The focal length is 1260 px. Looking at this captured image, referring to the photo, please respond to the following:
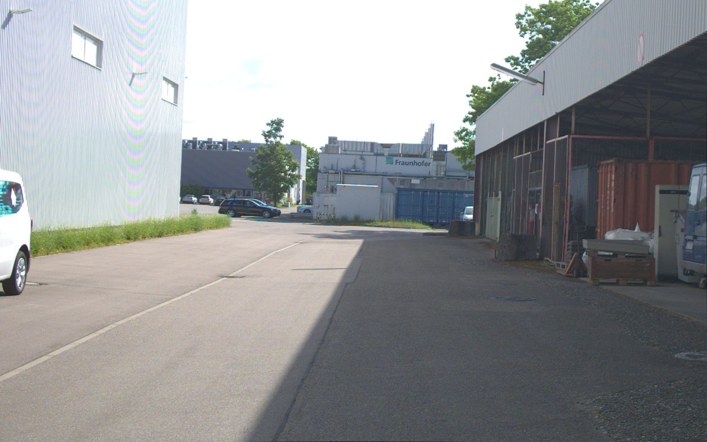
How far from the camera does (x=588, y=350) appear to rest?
13.4 m

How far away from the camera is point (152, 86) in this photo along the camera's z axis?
50753 mm

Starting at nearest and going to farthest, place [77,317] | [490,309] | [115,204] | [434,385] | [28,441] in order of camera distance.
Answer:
[28,441], [434,385], [77,317], [490,309], [115,204]

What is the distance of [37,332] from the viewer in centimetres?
1386

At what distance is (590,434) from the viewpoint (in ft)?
28.0

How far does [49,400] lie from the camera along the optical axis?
9.77 metres

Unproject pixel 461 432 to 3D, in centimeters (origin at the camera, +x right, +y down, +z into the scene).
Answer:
(74, 144, 844)

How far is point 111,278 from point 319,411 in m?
14.2

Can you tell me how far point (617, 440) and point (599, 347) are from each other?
214 inches

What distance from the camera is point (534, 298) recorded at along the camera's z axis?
799 inches

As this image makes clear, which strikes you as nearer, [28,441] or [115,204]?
[28,441]

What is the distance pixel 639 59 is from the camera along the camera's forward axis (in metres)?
22.6

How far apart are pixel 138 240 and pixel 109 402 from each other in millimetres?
27555

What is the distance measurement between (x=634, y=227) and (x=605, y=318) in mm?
11319

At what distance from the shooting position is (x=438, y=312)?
17.6 metres

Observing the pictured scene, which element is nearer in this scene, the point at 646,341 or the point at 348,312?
the point at 646,341

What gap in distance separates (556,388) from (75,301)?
9049mm

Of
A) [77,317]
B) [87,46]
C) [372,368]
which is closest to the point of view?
[372,368]

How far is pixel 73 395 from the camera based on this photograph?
993cm

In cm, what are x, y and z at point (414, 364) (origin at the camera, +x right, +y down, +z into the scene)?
(60, 140, 1203)

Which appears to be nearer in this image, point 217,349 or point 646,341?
point 217,349

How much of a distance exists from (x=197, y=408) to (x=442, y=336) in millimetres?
5641

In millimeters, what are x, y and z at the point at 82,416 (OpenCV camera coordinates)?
(-1911, 1414, 8972)
